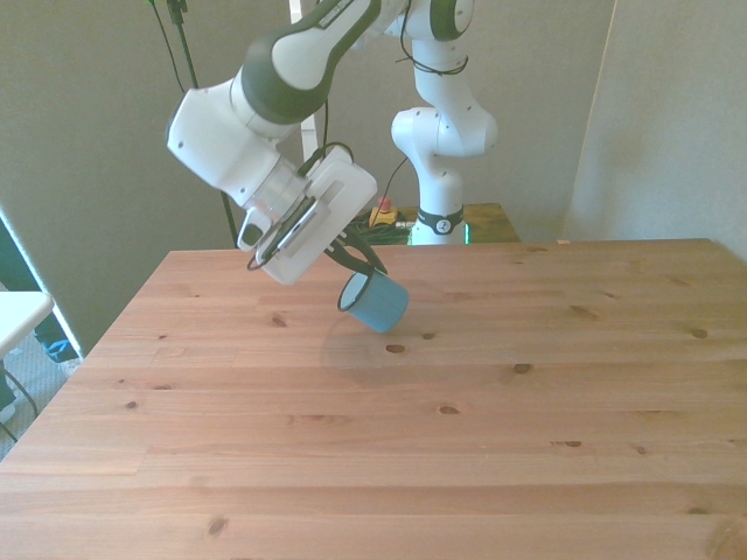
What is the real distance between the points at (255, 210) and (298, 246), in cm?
8.2
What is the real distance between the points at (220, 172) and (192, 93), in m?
0.096
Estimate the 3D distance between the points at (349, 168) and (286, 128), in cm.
9.3
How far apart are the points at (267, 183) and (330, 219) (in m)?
0.100
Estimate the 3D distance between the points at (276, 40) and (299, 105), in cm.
7.1
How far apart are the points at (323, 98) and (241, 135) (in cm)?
11.2
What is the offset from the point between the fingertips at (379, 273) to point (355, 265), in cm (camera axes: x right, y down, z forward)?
-3.7, -1.2, -2.4
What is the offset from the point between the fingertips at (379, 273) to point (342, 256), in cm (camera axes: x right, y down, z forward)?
-5.5, -2.5, -3.3
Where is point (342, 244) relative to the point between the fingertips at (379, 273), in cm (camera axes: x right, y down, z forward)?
-5.4, -4.1, -4.2
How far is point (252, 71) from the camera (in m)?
0.497
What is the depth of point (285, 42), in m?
0.501
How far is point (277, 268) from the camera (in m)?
0.650
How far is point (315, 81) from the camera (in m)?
0.516
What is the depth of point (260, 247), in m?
0.624
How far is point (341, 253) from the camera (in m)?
0.659
